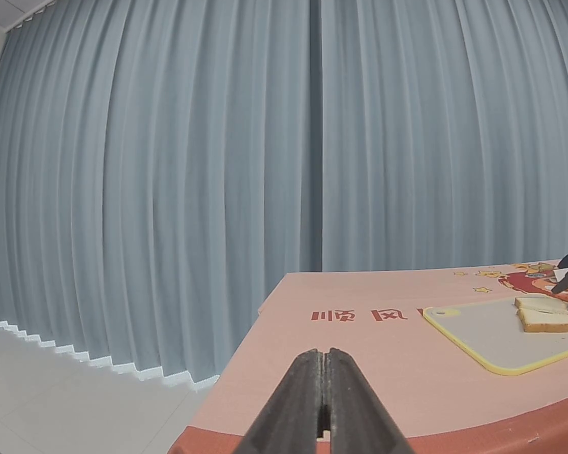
lens-to-pixel (415, 161) distance (metres)	1.112
pixel (351, 238) camera distance (metres)	1.172
pixel (236, 189) distance from viewpoint (metres)	1.254
pixel (280, 286) vs pixel (109, 134) closest	pixel (280, 286)
which nearer pixel (437, 338) vs pixel (202, 96)	pixel (437, 338)
line length pixel (351, 238) to pixel (280, 286) (metres)	0.679
